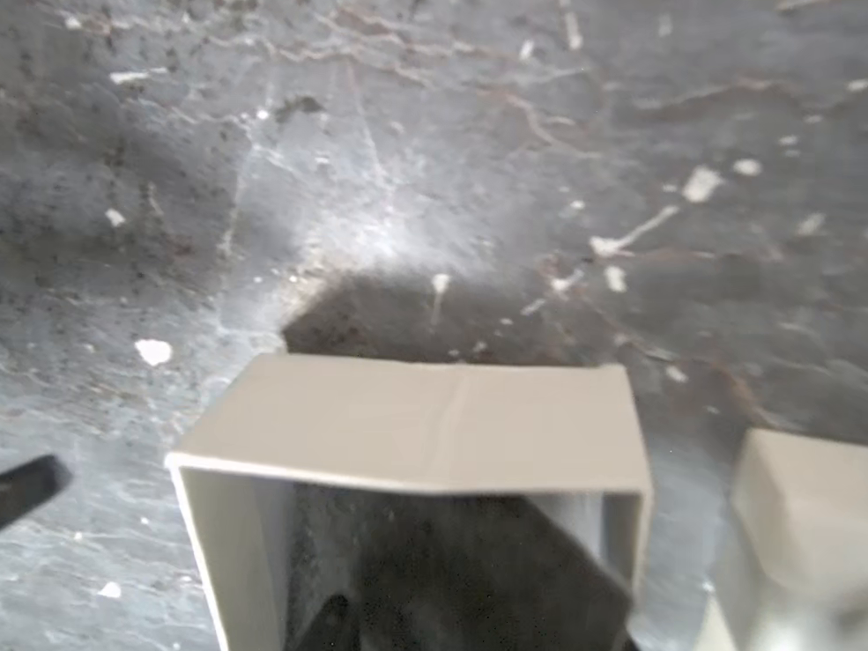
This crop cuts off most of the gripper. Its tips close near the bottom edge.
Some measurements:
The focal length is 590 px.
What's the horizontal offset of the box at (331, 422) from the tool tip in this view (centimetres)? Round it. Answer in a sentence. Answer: To be in line with the box at (331, 422), the fingertips should slide 3 centimetres to the left.
